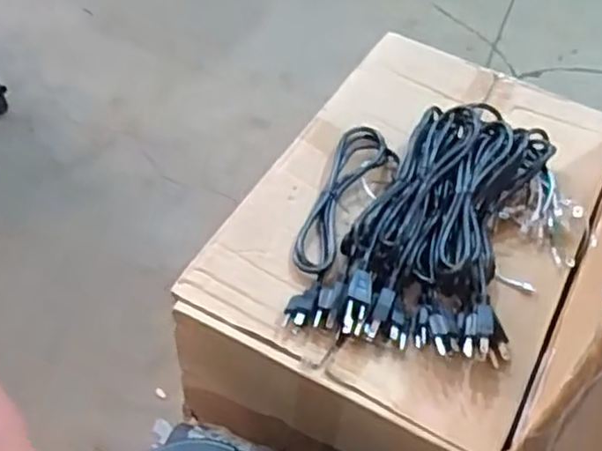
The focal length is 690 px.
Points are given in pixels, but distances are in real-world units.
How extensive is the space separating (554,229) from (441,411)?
26.4 centimetres

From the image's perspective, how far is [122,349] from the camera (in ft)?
5.93

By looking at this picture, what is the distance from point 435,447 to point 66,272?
1453mm

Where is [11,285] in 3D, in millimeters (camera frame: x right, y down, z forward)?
(-738, 154, 1778)

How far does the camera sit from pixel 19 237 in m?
1.88

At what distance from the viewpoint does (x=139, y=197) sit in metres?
2.03

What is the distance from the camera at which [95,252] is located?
6.279 ft

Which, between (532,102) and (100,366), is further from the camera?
(100,366)

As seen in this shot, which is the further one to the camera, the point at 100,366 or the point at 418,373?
the point at 100,366

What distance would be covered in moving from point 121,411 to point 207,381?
3.025ft

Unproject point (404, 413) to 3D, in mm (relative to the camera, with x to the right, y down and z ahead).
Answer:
(92, 167, 614)

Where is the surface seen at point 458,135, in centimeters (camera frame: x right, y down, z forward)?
(18.8, -10.8, 82.5)

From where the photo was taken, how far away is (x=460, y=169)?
0.78 meters

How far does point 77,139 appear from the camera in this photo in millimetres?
2192

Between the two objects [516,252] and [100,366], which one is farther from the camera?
[100,366]

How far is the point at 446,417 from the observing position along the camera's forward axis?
24.38 inches

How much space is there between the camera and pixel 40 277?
1817mm

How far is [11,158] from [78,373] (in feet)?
2.69

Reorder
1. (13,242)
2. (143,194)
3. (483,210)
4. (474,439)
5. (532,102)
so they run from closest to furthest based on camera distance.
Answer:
(474,439) < (483,210) < (532,102) < (13,242) < (143,194)

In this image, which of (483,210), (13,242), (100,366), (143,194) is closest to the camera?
(483,210)

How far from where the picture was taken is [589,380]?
1.497 feet

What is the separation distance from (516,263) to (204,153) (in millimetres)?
1661

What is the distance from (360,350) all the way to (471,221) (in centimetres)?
18.1
